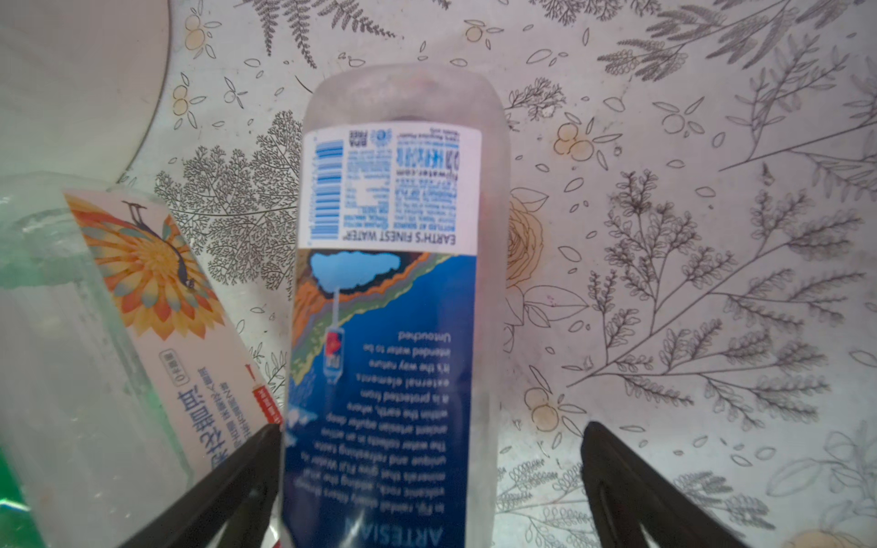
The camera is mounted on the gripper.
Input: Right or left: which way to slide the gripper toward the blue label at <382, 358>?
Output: Left, as far as I can tell.
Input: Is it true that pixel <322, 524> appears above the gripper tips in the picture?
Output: No.
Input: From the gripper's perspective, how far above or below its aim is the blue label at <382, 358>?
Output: Just 0.037 meters up.
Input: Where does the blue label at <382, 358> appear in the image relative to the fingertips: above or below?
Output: The blue label at <382, 358> appears above the fingertips in the image.
